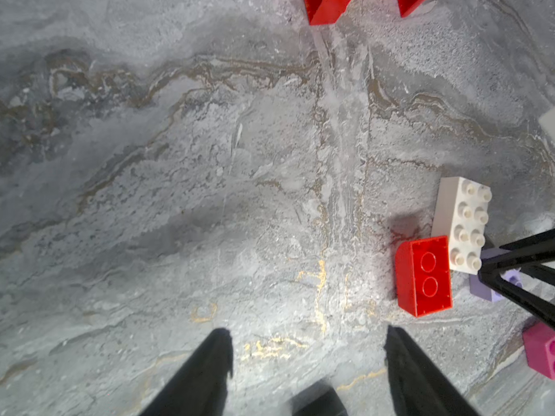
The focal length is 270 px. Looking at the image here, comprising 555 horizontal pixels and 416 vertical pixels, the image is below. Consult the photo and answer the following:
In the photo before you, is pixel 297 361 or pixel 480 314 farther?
pixel 480 314

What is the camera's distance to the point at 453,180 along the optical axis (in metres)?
0.190

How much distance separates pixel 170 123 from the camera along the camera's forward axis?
0.526 ft

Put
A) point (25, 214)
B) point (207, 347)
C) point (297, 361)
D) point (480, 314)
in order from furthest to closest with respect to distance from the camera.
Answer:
point (480, 314) > point (297, 361) > point (25, 214) > point (207, 347)

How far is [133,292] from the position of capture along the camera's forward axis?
16.2 centimetres

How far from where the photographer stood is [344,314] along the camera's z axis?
18.9 centimetres

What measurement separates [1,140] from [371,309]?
22.9 centimetres

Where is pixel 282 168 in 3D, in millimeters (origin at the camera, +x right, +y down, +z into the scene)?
(4, -25, 175)

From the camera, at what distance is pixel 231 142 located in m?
0.168

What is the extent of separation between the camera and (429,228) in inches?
7.92

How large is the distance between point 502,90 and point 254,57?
0.709 feet

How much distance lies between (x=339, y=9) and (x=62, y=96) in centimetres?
16.2

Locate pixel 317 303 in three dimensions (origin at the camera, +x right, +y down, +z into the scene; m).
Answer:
(0.028, 0.060, 0.185)

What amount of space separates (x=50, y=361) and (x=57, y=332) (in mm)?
14

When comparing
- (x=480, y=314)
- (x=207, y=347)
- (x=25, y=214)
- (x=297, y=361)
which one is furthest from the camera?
(x=480, y=314)

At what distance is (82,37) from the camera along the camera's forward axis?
0.150 metres

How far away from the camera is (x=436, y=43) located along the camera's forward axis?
194 mm

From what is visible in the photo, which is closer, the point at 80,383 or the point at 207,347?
the point at 207,347

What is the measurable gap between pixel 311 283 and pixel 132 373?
0.110 meters

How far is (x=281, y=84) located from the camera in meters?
0.172

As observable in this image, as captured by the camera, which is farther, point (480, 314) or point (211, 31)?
point (480, 314)

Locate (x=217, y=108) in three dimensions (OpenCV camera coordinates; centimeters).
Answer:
(-3.5, -5.6, 16.5)

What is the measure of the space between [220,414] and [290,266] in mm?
93
